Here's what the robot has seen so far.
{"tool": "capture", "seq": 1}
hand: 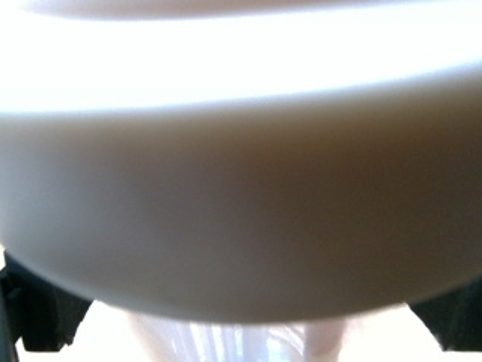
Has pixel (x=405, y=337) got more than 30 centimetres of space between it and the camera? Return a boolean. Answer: false
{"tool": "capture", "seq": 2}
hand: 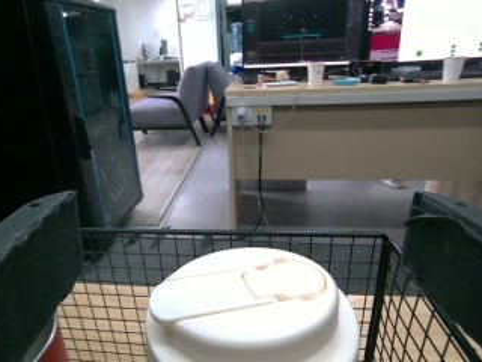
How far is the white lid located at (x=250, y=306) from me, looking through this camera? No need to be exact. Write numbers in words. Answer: twelve centimetres
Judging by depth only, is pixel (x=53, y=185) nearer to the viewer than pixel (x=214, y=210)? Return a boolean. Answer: true
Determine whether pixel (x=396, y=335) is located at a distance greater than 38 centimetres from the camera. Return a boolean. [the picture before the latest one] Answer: false
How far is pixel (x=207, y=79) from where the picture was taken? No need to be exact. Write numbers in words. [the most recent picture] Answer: three hundred thirty-five centimetres
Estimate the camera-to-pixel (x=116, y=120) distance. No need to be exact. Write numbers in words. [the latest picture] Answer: one hundred sixty-two centimetres
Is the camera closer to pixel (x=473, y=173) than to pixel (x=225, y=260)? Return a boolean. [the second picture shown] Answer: false
